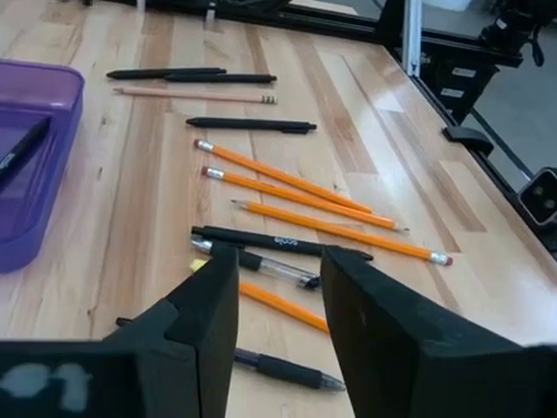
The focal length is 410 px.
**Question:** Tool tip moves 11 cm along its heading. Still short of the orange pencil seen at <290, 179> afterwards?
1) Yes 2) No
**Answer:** 1

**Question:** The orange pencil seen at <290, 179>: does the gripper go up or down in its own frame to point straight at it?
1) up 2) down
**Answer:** 2

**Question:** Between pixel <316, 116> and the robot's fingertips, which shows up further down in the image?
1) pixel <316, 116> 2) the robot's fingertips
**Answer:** 2

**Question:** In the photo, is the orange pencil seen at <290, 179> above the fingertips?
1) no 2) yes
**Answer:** 2

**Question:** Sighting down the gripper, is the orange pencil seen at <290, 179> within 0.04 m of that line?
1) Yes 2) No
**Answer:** 2

